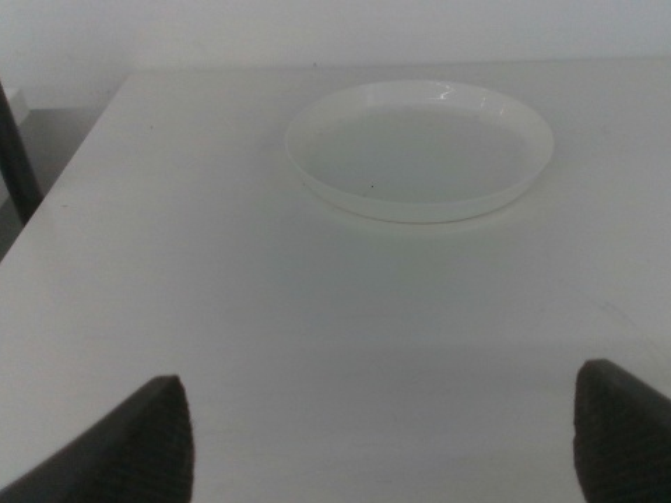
Input: Would moving the gripper 87 centimeters in its pointing direction leave it still before the white bowl located at column 420, row 148?
(1) Yes
(2) No
Output: (2) No
Input: hand lined up w/ the white bowl located at column 420, row 148 to within 2 centimeters?
(1) No
(2) Yes
Output: (1) No
